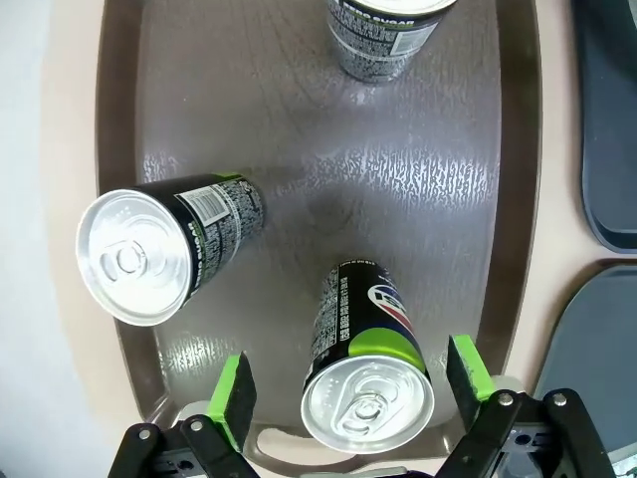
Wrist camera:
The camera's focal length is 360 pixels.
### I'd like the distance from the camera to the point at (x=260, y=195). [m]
0.229 metres

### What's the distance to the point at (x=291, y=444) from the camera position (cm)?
27.8 centimetres

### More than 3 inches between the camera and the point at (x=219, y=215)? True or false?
true

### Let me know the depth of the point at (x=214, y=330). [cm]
25.8 centimetres

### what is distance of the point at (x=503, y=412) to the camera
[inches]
3.7 inches

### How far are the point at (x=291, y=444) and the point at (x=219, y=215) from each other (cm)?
22.6 centimetres

